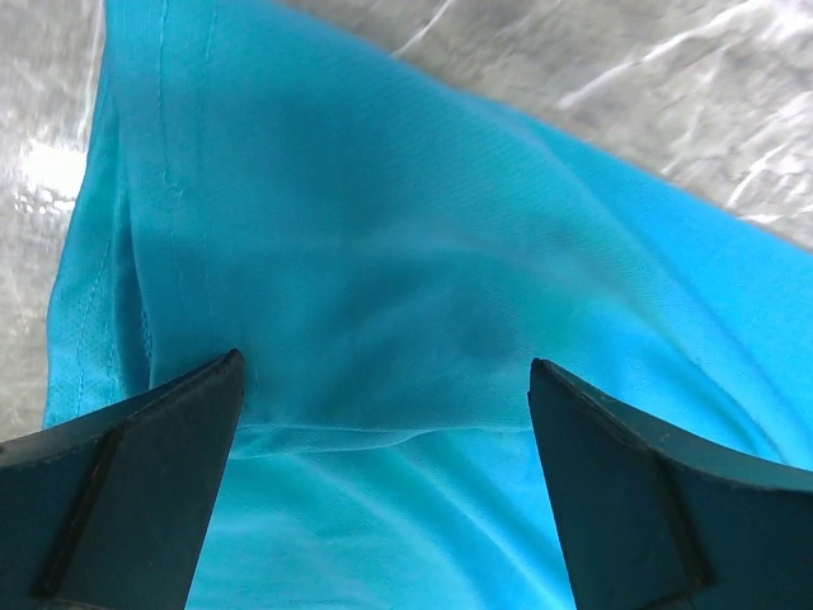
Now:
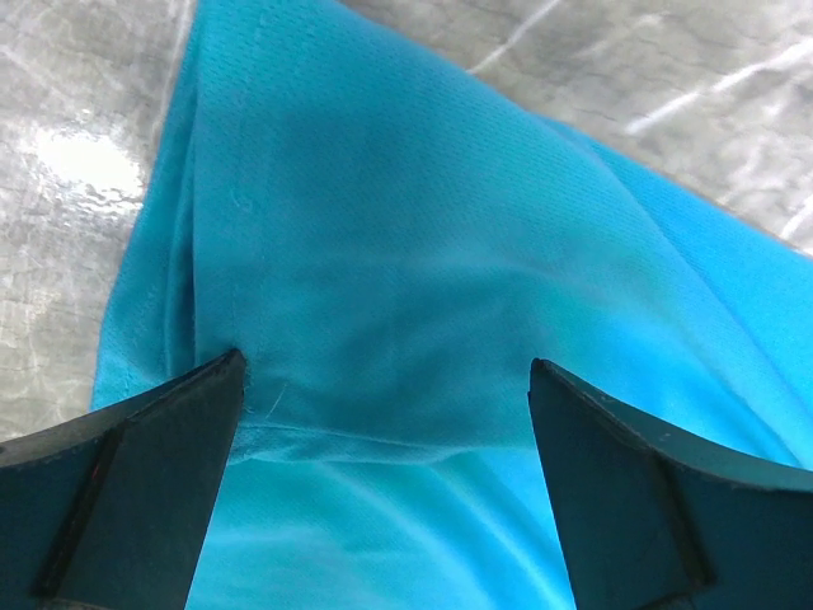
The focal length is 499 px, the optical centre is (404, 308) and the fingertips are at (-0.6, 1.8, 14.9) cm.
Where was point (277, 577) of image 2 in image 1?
[252, 566]
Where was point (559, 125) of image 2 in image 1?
[493, 104]
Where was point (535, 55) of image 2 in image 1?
[458, 34]
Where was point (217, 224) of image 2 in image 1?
[154, 213]
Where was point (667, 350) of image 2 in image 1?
[622, 322]
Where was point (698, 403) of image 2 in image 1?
[658, 374]
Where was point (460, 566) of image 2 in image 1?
[434, 547]
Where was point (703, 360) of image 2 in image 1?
[659, 331]
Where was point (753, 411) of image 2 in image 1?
[713, 379]
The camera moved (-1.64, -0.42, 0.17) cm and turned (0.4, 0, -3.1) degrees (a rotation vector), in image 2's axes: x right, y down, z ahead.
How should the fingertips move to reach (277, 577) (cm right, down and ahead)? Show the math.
Match in image 1: (252, 566)
Lens distortion: small
Without the rotation = (252, 566) rotated by (-0.4, 0, 3.1) degrees = (238, 562)
Parallax in x = 238 − 277 = -39 px
Pixels from centre = 238 − 404 = -166 px
Depth = (focal length × move right − pixels from centre × move ahead) ÷ parallax = (499 × (-1.64) − (-166) × 0.17) ÷ (-39) = (-818.36 − (-28.22)) ÷ (-39) = -790.14 ÷ (-39) = 20.3 cm
Right of the camera ≈ -5.2 cm
Down from the camera ≈ 11.1 cm
From the fingertips = (right, down, depth) − fingertips = (-5.2, 11.1, 20.3) − (-0.6, 1.8, 14.9) = (-4.6, 9.3, 5.4) cm
Between the fingers? no
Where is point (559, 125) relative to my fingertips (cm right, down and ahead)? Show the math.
Match in image 1: (493, 104)
Lens distortion: small
Without the rotation = (493, 104) rotated by (-0.4, 0, 3.1) degrees = (504, 113)
Parallax in x = 504 − 559 = -55 px
Pixels from centre = 504 − 404 = 100 px
Depth = (focal length × move right − pixels from centre × move ahead) ÷ parallax = (499 × (-1.64) − 100 × 0.17) ÷ (-55) = (-818.36 − 17) ÷ (-55) = -835.36 ÷ (-55) = 15.2 cm
Right of the camera = (x − centre x) × depth ÷ focal length = (559 − 404) × 15.2 ÷ 499 = 4.7 cm
Down from the camera = (y − centre y) × depth ÷ focal length = (125 − 308) × 15.2 ÷ 499 = -5.6 cm
From the fingertips = (right, down, depth) − fingertips = (4.7, -5.6, 15.2) − (-0.6, 1.8, 14.9) = (5.3, -7.4, 0.3) cm
Between the fingers? no
